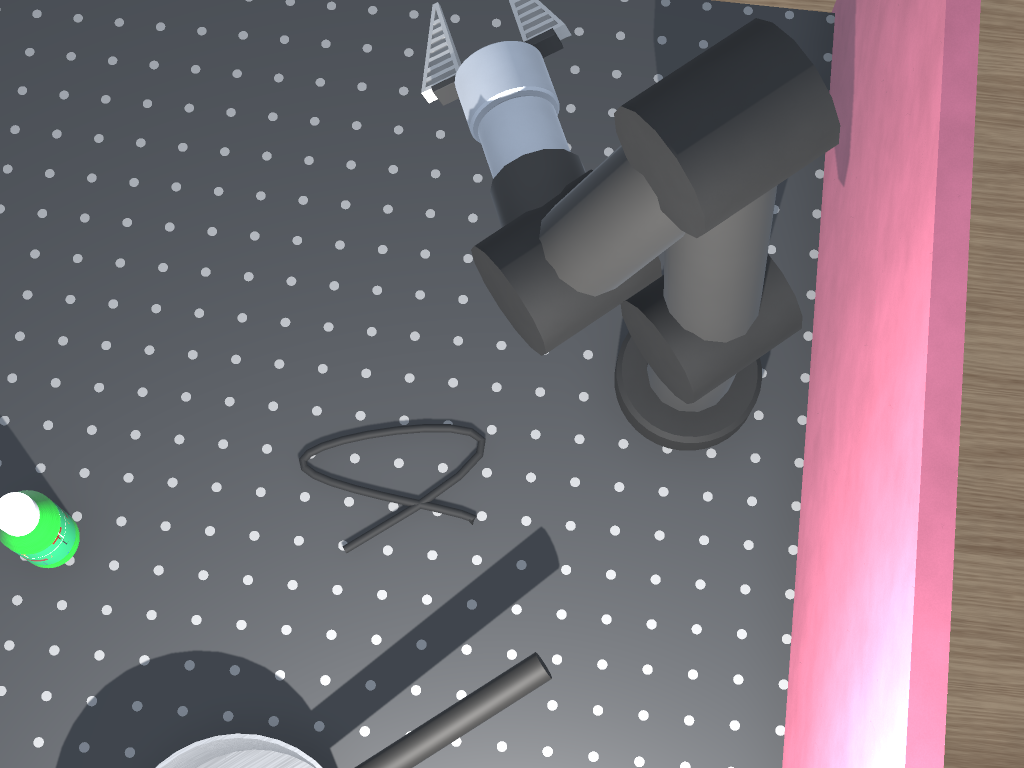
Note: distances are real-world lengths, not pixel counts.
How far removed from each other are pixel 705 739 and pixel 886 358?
1.284 feet

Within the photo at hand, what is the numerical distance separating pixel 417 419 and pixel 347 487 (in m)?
0.078

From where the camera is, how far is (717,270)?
1144 mm

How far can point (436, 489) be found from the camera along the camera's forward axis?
56.67 inches

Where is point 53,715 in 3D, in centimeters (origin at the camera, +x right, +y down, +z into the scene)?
(-34.6, 25.0, 139.9)

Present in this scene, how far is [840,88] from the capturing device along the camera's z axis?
1.472m

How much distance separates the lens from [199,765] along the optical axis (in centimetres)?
138.5

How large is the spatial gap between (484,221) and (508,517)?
0.801 feet

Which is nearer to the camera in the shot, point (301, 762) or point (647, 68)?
point (301, 762)

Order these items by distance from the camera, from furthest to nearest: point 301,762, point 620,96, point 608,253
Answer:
point 620,96, point 301,762, point 608,253

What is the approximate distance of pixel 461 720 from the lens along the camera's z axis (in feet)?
4.231

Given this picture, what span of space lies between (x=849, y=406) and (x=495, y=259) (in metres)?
0.270

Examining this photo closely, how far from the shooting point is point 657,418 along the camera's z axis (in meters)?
1.426

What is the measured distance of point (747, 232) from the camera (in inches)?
43.35

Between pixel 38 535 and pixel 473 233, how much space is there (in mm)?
418

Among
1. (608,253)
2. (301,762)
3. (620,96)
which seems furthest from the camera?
(620,96)

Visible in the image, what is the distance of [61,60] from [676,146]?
72.4cm

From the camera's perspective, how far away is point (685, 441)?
1.424 meters

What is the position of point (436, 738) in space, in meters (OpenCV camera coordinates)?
(-0.053, 0.247, 1.291)

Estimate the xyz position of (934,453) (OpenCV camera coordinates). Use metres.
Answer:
(0.229, 0.038, 1.007)

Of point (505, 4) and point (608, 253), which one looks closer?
point (608, 253)

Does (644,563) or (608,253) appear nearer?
(608,253)

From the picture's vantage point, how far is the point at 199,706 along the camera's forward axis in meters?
1.402
